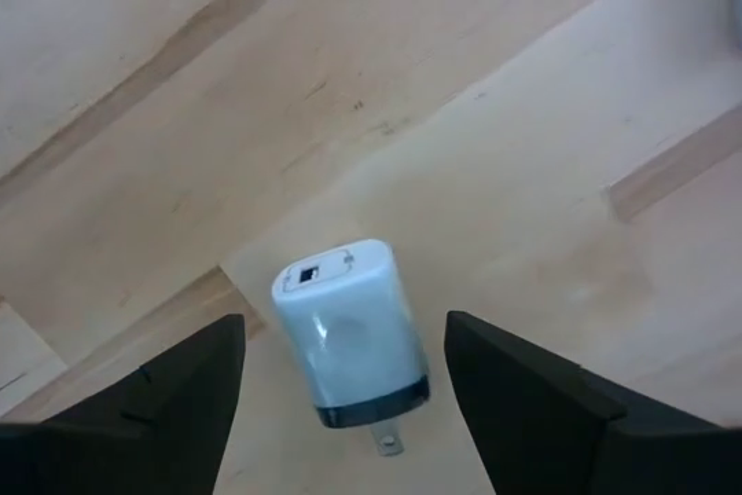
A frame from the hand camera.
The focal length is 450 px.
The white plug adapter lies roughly 16 mm from the fingertips.
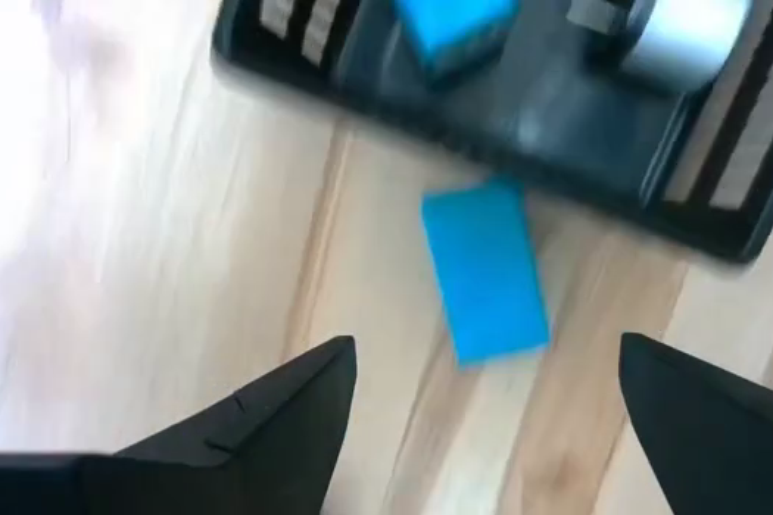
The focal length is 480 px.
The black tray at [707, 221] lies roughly 80 mm from the fingertips.
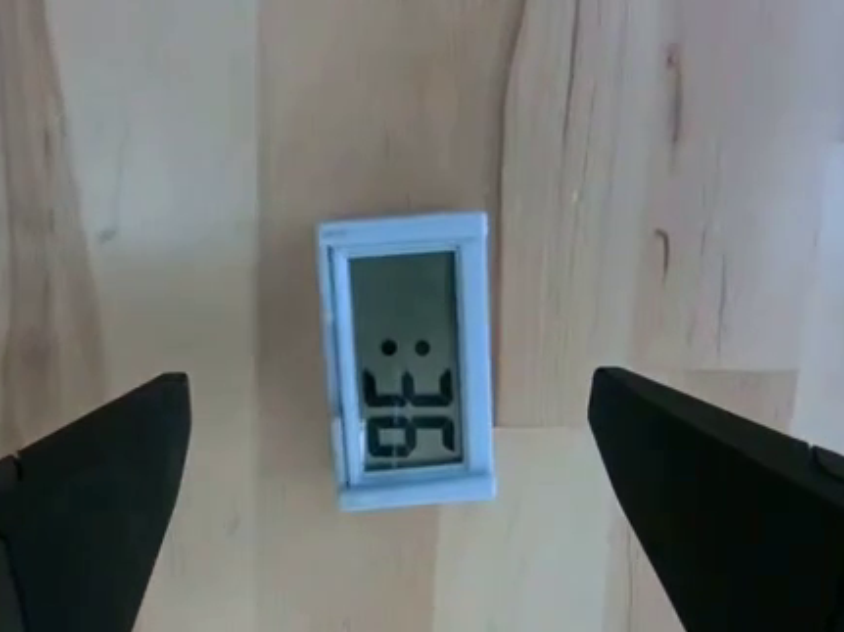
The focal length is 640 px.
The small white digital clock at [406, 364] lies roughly 26 mm from the fingertips.
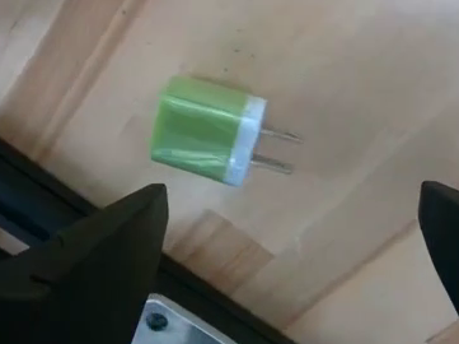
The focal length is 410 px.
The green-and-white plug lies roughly 39 mm from the fingertips.
